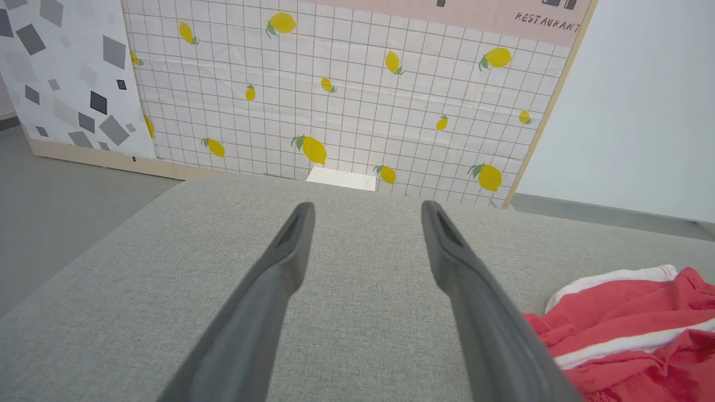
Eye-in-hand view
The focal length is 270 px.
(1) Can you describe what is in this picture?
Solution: Two dark gripper fingers reach over a grey surface with a crumpled red and white cloth on the right and a lemon-patterned grid backdrop behind.
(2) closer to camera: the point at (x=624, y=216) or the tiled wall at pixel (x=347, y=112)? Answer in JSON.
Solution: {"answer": "tiled wall at pixel (x=347, y=112)"}
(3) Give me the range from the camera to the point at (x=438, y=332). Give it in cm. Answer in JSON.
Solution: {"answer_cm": 22.5}
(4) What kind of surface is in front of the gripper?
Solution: A flat, speckled grey surface
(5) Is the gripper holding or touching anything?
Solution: No, the gripper is open with nothing between its fingers.
